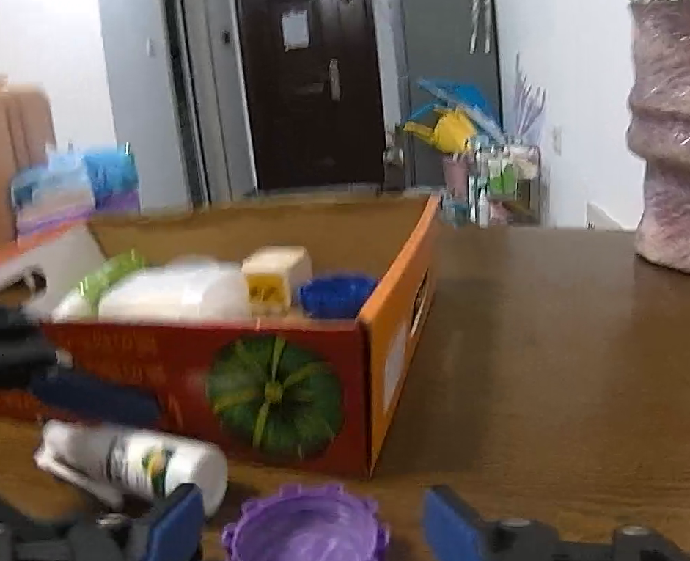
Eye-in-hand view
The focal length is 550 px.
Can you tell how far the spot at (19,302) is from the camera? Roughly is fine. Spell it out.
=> Thirty-nine centimetres.
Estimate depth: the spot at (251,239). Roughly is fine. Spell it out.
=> Forty-three centimetres.
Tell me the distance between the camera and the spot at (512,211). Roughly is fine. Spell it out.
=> One hundred ninety-four centimetres.
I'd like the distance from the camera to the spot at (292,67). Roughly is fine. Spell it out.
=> Four hundred fifty centimetres.
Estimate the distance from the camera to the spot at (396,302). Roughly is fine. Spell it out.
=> Twenty-four centimetres.
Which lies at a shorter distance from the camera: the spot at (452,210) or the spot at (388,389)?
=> The spot at (388,389).
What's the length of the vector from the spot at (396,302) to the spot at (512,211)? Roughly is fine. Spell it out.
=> One hundred eighty-three centimetres.
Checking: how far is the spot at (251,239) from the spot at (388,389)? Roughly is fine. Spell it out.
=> Twenty-three centimetres.
